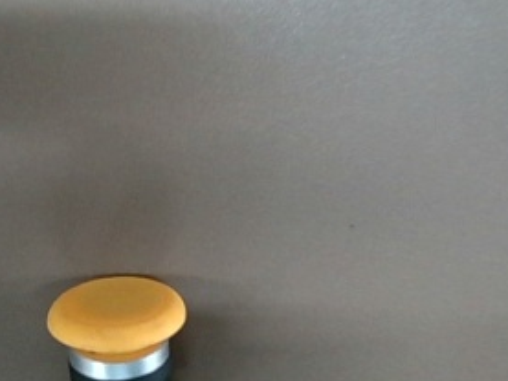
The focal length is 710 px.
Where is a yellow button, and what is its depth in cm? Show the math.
Location: (112, 319)
Endpoints: (48, 318), (184, 318)
Apparent size = 184 - 48 = 136 px
Actual size ~ 3.8 cm
Depth = focal length * actual size / apparent size = 710 * 3.8 / 136 = 19.8 cm
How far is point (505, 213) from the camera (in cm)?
22.1
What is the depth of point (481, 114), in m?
0.212
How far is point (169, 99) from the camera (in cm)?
20.8
